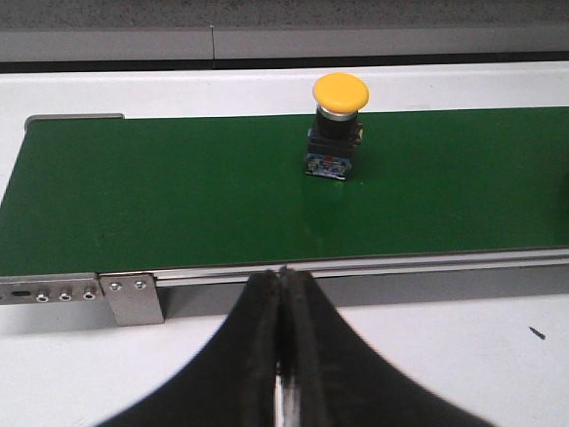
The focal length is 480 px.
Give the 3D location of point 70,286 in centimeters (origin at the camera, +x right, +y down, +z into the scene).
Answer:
(-13.7, 4.6, 30.8)

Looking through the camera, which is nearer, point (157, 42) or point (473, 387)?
point (473, 387)

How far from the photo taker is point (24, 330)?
0.355m

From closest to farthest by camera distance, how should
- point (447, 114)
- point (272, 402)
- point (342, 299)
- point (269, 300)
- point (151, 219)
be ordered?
point (272, 402), point (269, 300), point (151, 219), point (342, 299), point (447, 114)

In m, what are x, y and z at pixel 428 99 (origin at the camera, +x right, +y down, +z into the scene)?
(0.168, -0.132, 0.557)

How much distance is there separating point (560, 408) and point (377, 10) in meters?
0.420

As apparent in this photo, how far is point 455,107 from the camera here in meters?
0.550

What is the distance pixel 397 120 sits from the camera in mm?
427

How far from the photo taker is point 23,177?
14.04 inches

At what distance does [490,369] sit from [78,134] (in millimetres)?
369

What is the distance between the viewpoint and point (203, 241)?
33.2 centimetres

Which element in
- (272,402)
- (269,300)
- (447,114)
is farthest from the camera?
(447,114)

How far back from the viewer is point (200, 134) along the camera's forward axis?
15.74 inches

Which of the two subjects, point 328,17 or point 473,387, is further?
point 328,17

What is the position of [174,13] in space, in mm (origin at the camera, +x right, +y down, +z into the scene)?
(-118, -215, 507)

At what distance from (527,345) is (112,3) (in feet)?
1.633

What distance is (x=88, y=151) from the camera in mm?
377

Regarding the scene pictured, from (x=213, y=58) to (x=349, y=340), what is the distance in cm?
53.2

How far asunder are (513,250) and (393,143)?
4.97 inches

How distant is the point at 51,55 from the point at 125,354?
0.367 m

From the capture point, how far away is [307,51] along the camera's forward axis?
57.4cm

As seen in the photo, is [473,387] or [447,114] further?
[447,114]

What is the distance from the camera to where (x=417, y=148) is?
406 mm
